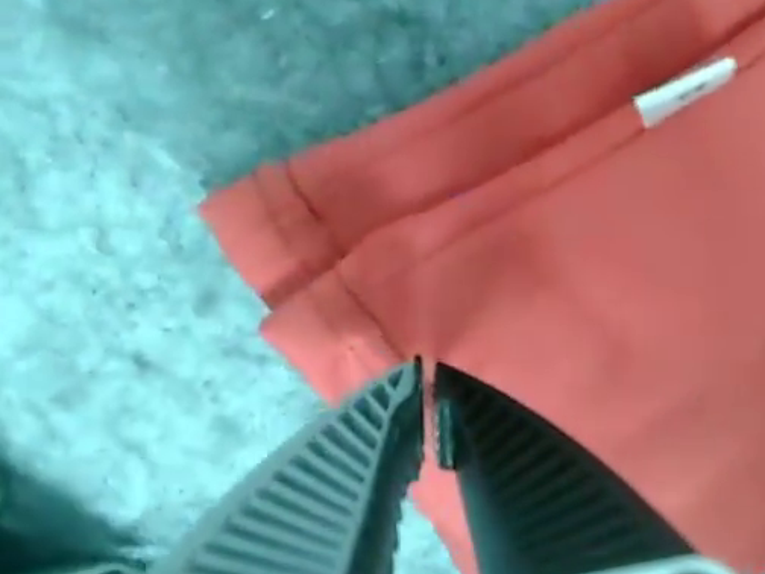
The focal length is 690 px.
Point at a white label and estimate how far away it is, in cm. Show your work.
Pixel: (686, 90)
Edges: (639, 114), (736, 65)
Span in the image = sqrt((736 - 639)**2 + (114 - 65)**2) = 109 px
True span ~ 2.1 cm
Depth = focal length * true span / span in the image = 690 * 2.1 / 109 = 13.3 cm
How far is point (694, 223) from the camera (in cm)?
15.2
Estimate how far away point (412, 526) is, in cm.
18.0
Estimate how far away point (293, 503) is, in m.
0.09
